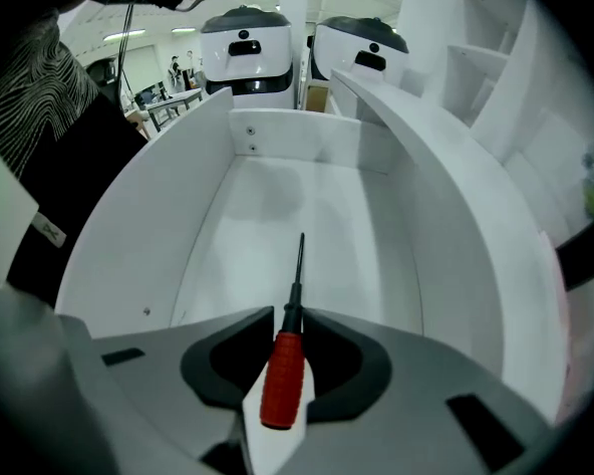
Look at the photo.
distance from the screwdriver at 284,374 to the spot at pixel 293,256? (Unit: inches) Just the number.
Answer: 4.6
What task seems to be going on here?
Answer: Moving a screwdriver with a gripper
What's the depth to the point at 209,211? (Unit: inches) Just the number.
Answer: 7.5
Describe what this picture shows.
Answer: A gripper holds a screwdriver with a red handle over a white, open container, with white machines and a room with a table in the background.
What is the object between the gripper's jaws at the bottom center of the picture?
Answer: A red and black screwdriver
The screwdriver at 284,374 and the spot at pixel 414,214: which of them is farther from the lens?
Answer: spot at pixel 414,214
i need the depth for the spot at pixel 414,288
(Unit: inches) Just the number.
Answer: 6.4
